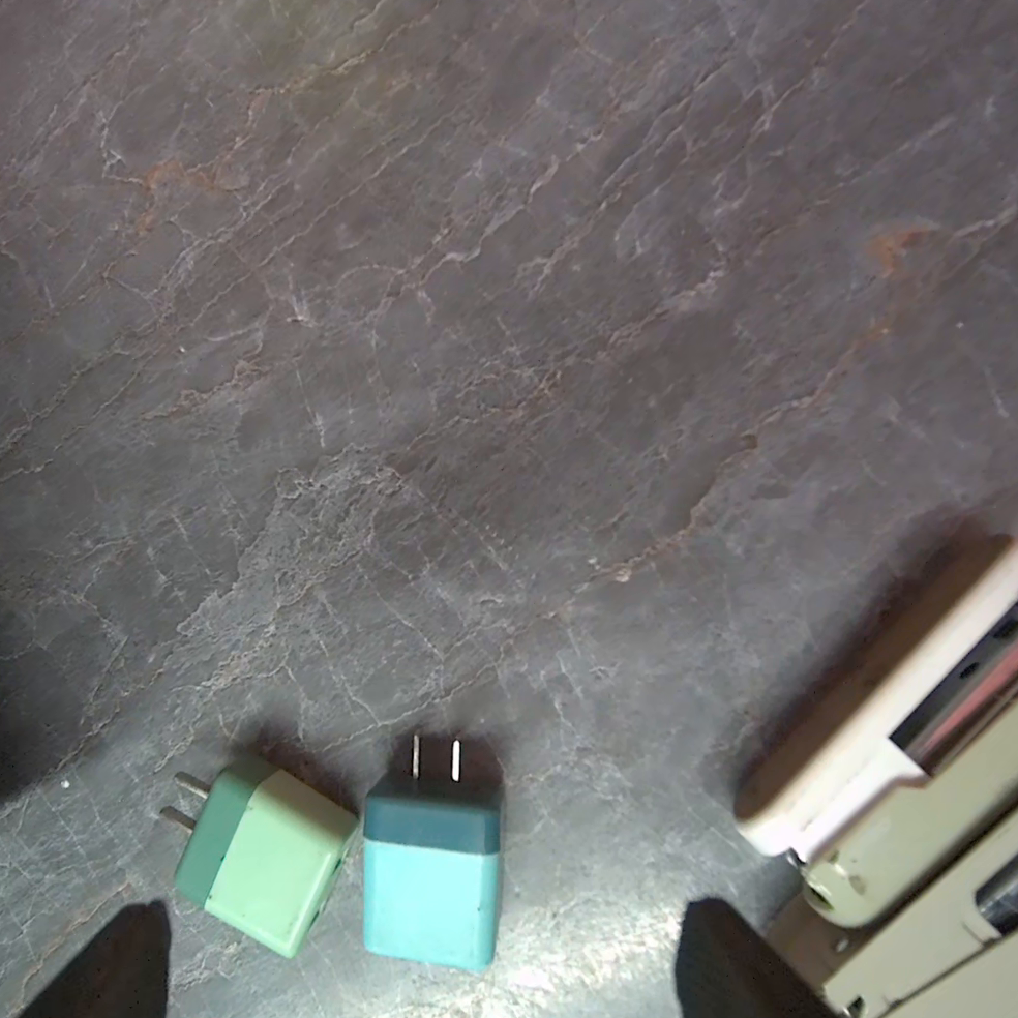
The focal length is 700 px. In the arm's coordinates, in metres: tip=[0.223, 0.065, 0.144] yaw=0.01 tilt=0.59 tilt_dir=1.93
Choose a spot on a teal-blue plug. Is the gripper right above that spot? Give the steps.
Teal-blue plug: pixel (432, 874)
Spot straight below the gripper: (512, 756)
Offset right in the picture ≈ -0.020 m
Offset up in the picture ≈ -0.028 m
Picture right, in the arm's axes = (cos(yaw), sin(yaw)) = (cos(0.01), sin(0.01)) = (1.000, 0.010)
Picture up, in the arm's axes = (-sin(yaw), cos(yaw)) = (-0.010, 1.000)
Move = offset right × picture right + offset up × picture up = -0.020 × (1.000, 0.010) + (-0.028) × (-0.010, 1.000) = (-0.020, -0.028) m
New position = tip + move = (0.223, 0.065) + (-0.020, -0.028) = (0.203, 0.037) m
Distance to move = √((-0.020)² + (-0.028)²) = 0.034 m
Lined up (within 0.02 m)? 0.034 ≥ 0.02, so no
